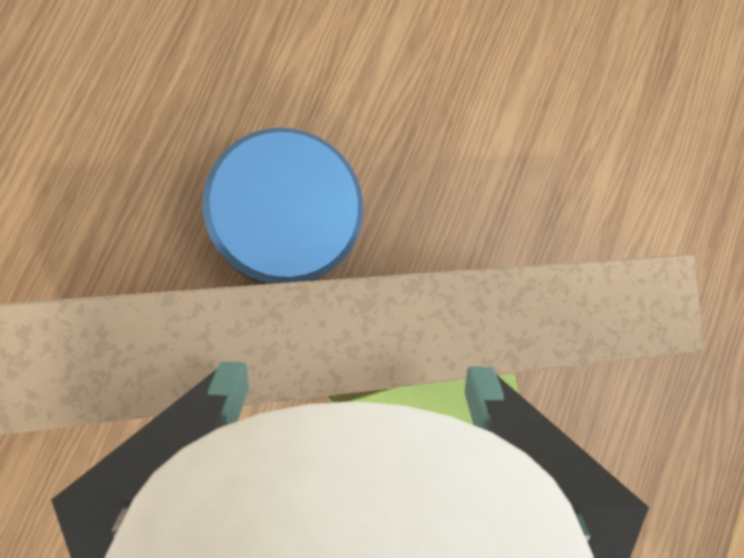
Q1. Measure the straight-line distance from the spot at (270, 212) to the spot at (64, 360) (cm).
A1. about 13.8 cm

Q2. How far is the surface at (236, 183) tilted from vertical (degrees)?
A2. about 90°

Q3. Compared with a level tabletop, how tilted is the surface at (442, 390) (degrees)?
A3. about 0°

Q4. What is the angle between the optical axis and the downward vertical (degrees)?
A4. about 12°

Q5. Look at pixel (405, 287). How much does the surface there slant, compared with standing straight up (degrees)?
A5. about 90°

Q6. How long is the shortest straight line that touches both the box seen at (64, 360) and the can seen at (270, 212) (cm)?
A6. about 0.5 cm

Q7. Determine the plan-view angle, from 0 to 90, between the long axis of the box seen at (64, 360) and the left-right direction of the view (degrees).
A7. about 5°

